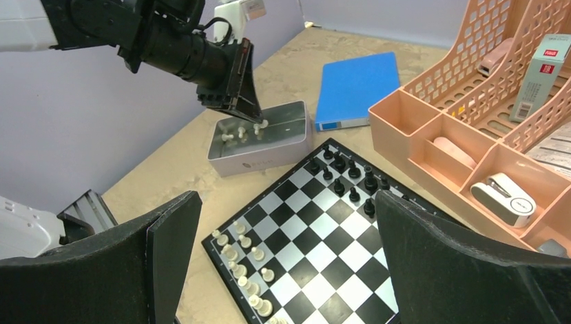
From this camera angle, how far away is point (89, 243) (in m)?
0.084

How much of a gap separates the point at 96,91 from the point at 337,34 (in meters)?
0.586

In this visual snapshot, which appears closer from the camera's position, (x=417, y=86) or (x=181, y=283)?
(x=181, y=283)

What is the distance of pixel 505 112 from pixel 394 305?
0.355 meters

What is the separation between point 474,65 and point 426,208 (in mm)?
298

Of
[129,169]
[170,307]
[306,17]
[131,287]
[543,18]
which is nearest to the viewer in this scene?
[131,287]

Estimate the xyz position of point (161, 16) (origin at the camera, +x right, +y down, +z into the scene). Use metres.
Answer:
(-0.134, -0.157, 0.325)

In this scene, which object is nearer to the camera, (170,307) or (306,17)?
(170,307)

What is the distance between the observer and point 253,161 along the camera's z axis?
1.791 feet

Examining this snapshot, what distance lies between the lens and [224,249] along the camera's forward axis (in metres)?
0.423

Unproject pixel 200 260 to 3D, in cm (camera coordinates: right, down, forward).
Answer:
(-13.5, 15.7, 47.3)

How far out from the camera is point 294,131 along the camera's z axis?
0.589 meters

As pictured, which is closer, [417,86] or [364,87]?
[417,86]

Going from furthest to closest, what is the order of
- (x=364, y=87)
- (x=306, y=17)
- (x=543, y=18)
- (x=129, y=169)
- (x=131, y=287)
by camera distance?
(x=306, y=17) → (x=129, y=169) → (x=364, y=87) → (x=543, y=18) → (x=131, y=287)

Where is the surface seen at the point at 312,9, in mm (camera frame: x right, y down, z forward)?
(76, -433, 850)

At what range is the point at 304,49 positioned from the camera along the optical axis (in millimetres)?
796

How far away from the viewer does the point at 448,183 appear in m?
0.407

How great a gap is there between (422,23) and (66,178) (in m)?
0.835

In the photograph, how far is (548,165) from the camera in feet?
1.218

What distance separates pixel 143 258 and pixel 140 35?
0.974 ft

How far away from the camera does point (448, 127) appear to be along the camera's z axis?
0.403 metres

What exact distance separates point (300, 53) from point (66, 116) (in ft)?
1.804

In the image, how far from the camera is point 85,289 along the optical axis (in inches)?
2.62
